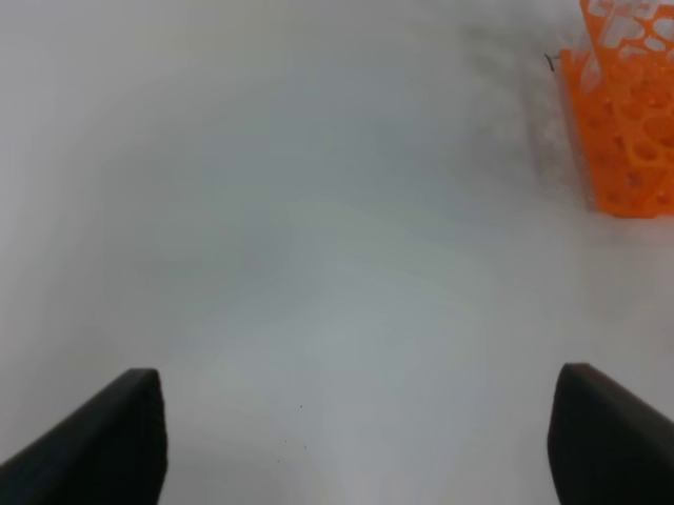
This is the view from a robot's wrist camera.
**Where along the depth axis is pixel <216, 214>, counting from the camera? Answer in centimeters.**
41.4

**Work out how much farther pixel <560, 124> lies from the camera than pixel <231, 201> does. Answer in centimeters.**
7.6

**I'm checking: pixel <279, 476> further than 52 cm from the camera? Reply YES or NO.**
NO

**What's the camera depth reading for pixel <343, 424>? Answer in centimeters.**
33.2

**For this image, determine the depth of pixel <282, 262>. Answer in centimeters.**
39.4

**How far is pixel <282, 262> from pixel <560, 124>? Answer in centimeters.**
25.4

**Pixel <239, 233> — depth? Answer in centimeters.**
40.6

